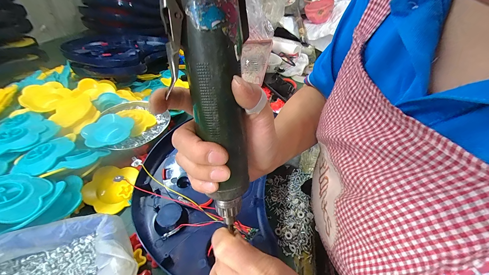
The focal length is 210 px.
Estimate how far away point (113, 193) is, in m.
0.31
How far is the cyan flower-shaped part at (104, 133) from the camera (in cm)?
35.4
